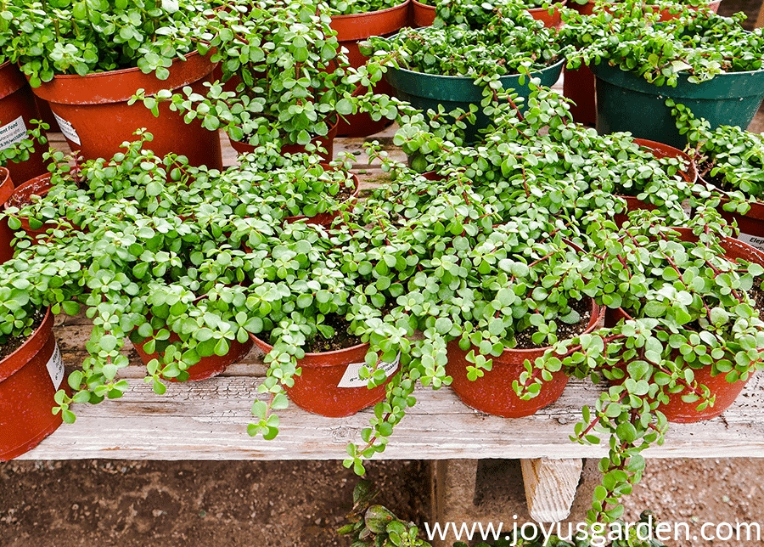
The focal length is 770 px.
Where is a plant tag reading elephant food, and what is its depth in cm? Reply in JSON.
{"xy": [356, 373], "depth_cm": 77.5}
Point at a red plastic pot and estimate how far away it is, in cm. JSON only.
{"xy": [118, 119], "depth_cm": 89.9}
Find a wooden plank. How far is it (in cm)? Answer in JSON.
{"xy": [550, 487], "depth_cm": 88.1}
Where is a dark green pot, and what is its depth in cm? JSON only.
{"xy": [458, 91], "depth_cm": 96.4}
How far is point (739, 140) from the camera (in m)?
0.947
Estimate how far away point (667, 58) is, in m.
0.960
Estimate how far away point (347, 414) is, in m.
0.821
